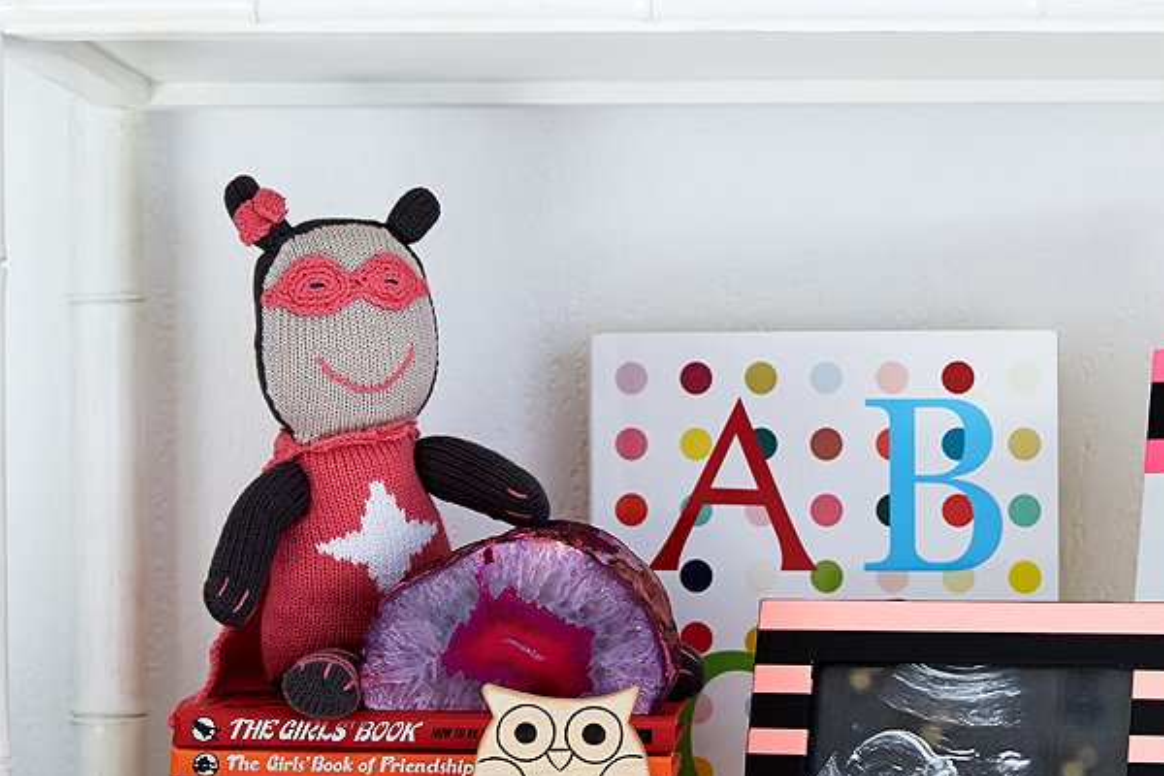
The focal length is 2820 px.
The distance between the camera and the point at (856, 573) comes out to 4.0 feet.
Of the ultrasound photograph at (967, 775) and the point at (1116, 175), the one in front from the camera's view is the ultrasound photograph at (967, 775).
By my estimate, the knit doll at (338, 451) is 3.6 feet from the camera.
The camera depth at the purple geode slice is 3.6 feet.
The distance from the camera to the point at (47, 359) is 4.2 feet.
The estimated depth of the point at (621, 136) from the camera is 4.2 feet.
